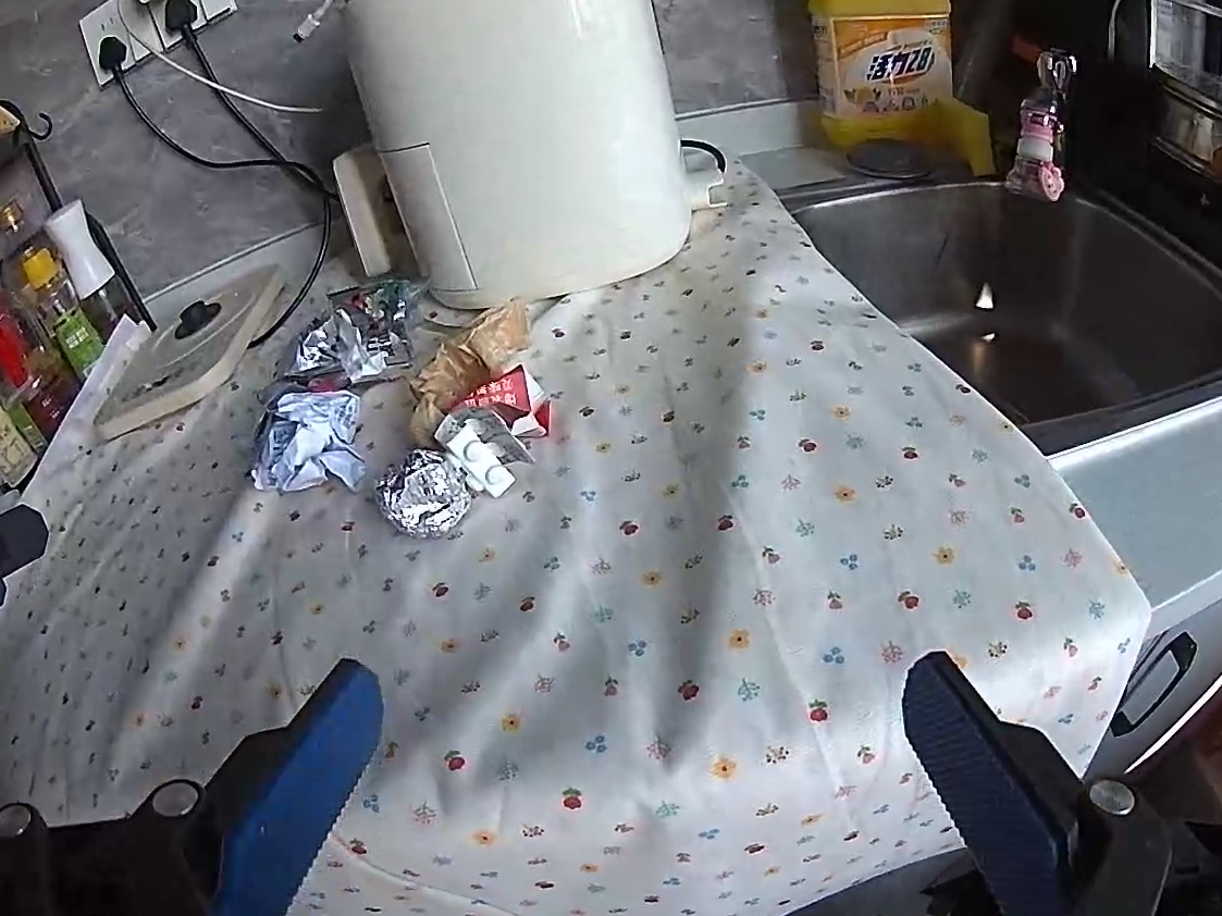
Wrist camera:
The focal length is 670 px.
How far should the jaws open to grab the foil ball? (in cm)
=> It measures about 4.3 centimeters.
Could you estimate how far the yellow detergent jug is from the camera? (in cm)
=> That's 50.1 centimeters.
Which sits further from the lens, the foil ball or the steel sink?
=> The steel sink.
